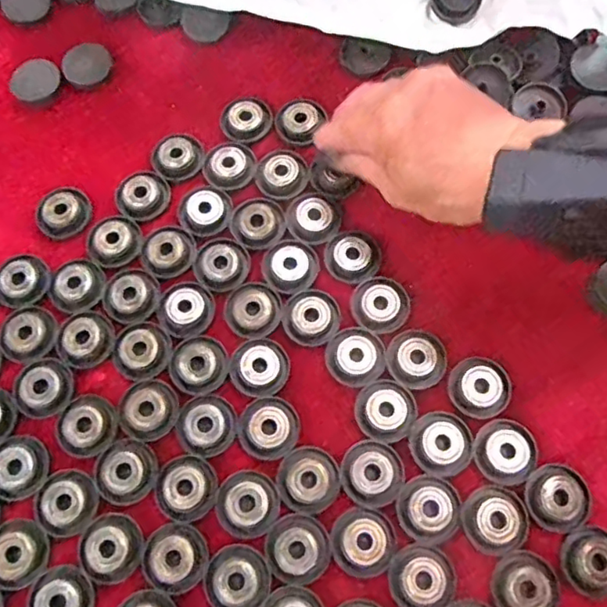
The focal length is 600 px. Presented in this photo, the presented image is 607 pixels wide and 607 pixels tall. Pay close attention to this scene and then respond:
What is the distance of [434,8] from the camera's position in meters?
0.395

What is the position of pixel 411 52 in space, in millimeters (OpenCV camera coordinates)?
(71, -165, 387)

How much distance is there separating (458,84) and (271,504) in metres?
0.230

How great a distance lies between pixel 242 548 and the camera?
304mm

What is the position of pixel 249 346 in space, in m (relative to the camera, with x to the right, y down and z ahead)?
(-0.031, 0.024, 0.336)

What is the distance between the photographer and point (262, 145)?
37.8cm

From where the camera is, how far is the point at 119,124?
1.285ft

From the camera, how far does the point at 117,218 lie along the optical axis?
361 mm

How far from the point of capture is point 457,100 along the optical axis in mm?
282

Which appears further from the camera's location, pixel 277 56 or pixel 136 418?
pixel 277 56

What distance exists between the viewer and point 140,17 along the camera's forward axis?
0.405 meters

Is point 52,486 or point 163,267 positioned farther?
point 163,267

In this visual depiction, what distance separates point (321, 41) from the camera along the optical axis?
39.1 cm

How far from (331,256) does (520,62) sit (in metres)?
0.179

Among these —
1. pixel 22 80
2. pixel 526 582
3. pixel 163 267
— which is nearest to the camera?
pixel 526 582

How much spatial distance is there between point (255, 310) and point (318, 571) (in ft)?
0.463

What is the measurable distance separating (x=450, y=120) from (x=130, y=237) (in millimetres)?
197

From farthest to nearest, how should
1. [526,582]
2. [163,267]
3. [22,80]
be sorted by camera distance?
[22,80] → [163,267] → [526,582]

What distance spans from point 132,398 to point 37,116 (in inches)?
8.12

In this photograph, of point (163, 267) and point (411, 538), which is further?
point (163, 267)

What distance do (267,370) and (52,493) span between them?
0.129 metres

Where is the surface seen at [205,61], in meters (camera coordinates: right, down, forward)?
(-0.066, -0.163, 0.397)

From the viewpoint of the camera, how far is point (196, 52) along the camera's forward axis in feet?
1.305
